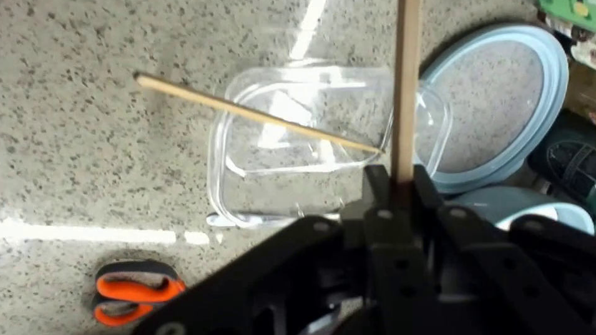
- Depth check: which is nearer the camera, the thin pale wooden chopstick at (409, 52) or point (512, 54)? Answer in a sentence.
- Of the thin pale wooden chopstick at (409, 52) and point (512, 54), the one in front from the camera's view is the thin pale wooden chopstick at (409, 52).
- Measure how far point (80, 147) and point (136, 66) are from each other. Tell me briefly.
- distance from point (80, 147) to point (136, 66) is roughly 3.0 inches
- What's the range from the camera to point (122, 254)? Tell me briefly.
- From the lens, point (122, 254) is about 16.2 inches away.
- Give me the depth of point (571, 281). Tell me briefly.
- Point (571, 281) sits 4.4 inches from the camera.
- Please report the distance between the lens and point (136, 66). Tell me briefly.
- Point (136, 66) has a depth from the camera of 12.7 inches.
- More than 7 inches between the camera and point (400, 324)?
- no
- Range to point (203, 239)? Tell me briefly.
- Point (203, 239) appears at a camera distance of 17.0 inches.
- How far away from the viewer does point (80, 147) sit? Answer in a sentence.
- Relative to the camera, point (80, 147) sits at a depth of 13.5 inches.
